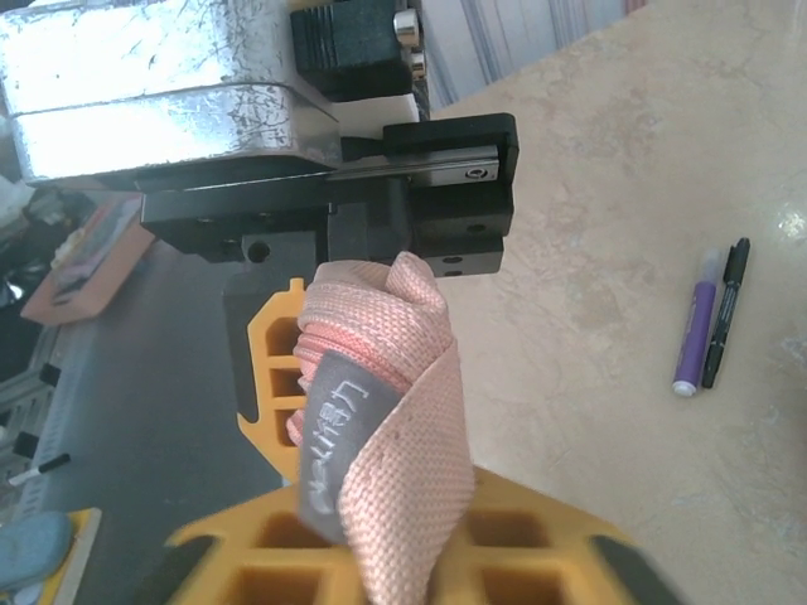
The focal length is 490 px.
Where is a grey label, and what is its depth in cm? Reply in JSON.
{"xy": [330, 431], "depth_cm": 6.3}
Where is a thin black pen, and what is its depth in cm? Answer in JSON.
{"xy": [726, 313], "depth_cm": 38.3}
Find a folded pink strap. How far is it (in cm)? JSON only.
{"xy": [392, 378], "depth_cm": 6.5}
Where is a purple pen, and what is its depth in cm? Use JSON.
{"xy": [692, 338], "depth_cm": 37.8}
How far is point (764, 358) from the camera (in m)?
0.361
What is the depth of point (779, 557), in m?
0.296
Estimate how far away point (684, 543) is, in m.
0.318
